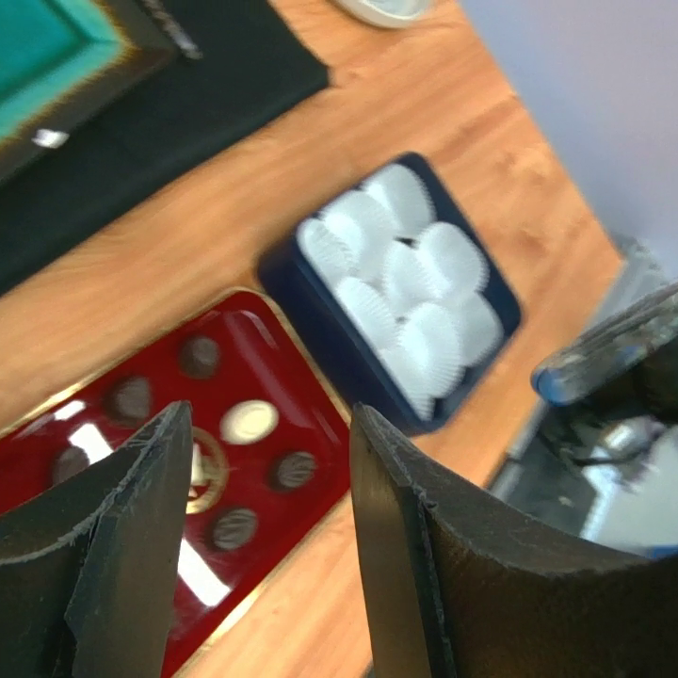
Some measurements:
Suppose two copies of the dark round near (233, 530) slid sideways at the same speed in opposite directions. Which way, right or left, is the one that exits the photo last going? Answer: Right
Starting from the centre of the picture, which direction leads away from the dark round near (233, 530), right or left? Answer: Right
